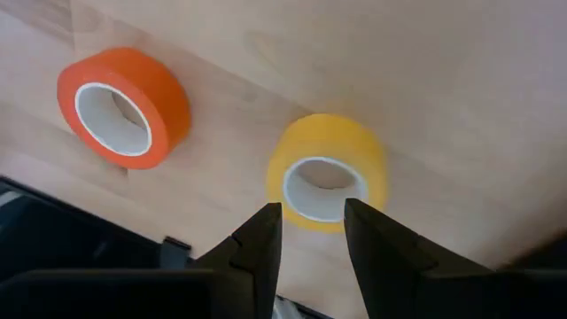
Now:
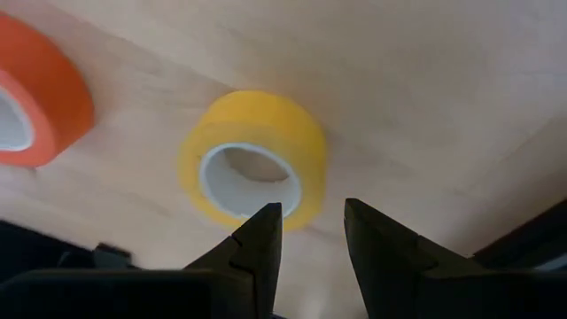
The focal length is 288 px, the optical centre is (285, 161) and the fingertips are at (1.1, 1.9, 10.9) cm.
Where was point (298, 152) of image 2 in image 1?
[365, 164]
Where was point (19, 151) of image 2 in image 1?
[135, 156]
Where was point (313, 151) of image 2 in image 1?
[376, 164]
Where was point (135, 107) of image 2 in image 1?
[228, 125]
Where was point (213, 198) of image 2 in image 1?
[291, 203]
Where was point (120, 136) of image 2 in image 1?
[213, 149]
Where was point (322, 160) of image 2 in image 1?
[383, 171]
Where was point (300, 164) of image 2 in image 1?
[367, 174]
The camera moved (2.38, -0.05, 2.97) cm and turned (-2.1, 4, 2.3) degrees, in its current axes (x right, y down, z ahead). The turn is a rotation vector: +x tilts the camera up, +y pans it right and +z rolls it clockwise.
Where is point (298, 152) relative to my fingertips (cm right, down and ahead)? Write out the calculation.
In image 1: (365, 164)
Lens distortion: small
Without the rotation = (365, 164) rotated by (2.1, -4, -2.3) degrees = (344, 151)
Shift in x = 344 − 298 = 46 px
Pixels from centre = 344 − 285 = 59 px
Depth = (focal length × move right − pixels from centre × move ahead) ÷ shift = (288 × 2.38 − 59 × 2.97) ÷ 46 = (685.44 − 175.23) ÷ 46 = 510.21 ÷ 46 = 11.1 cm
Right of the camera = (x − centre x) × depth ÷ focal length = (298 − 285) × 11.1 ÷ 288 = 0.5 cm
Down from the camera = (y − centre y) × depth ÷ focal length = (152 − 161) × 11.1 ÷ 288 = -0.3 cm
From the fingertips = (right, down, depth) − fingertips = (0.5, -0.3, 11.1) − (1.1, 1.9, 10.9) = (-0.6, -2.2, 0.2) cm
Between the fingers? no
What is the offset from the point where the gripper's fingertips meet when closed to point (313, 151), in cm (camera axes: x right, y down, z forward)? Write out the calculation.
In image 1: (376, 164)
Lens distortion: small
Without the rotation = (376, 164) rotated by (2.1, -4, -2.3) degrees = (354, 150)
Shift in x = 354 − 313 = 41 px
Pixels from centre = 354 − 285 = 69 px
Depth = (focal length × move right − pixels from centre × move ahead) ÷ shift = (288 × 2.38 − 69 × 2.97) ÷ 41 = (685.44 − 204.93) ÷ 41 = 480.51 ÷ 41 = 11.7 cm
Right of the camera = (x − centre x) × depth ÷ focal length = (313 − 285) × 11.7 ÷ 288 = 1.1 cm
Down from the camera = (y − centre y) × depth ÷ focal length = (151 − 161) × 11.7 ÷ 288 = -0.4 cm
From the fingertips = (right, down, depth) − fingertips = (1.1, -0.4, 11.7) − (1.1, 1.9, 10.9) = (0.0, -2.3, 0.8) cm
Between the fingers? no
